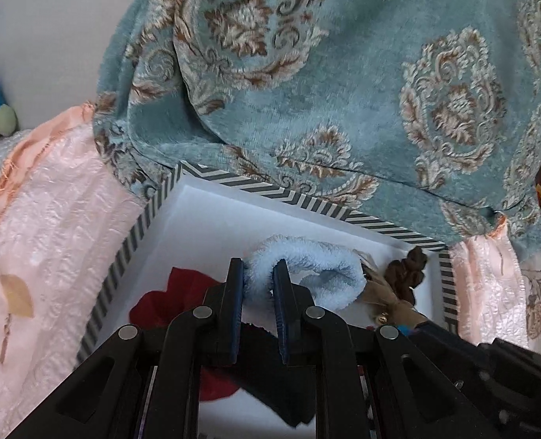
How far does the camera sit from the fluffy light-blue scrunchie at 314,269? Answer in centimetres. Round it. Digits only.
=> 13
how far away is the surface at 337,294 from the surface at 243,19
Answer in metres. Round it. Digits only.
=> 0.29
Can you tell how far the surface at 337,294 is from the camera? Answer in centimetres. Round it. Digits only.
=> 13
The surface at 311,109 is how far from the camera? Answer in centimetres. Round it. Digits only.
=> 26
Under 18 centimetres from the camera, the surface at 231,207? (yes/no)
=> no
